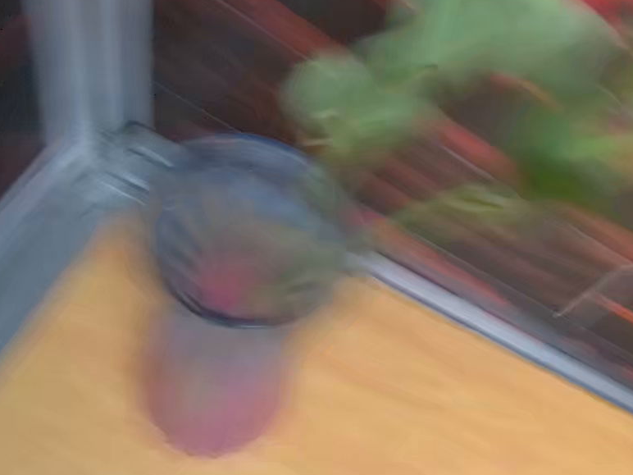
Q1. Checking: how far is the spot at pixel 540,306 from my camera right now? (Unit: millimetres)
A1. 486 mm

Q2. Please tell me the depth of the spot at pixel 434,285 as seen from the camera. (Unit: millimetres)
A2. 528 mm

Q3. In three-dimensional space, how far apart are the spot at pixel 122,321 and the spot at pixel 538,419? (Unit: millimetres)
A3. 381 mm

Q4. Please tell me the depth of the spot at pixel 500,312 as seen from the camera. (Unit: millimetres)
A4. 515 mm

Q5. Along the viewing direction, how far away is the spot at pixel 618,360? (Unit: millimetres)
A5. 497 mm

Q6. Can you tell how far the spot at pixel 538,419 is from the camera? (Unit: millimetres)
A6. 508 mm

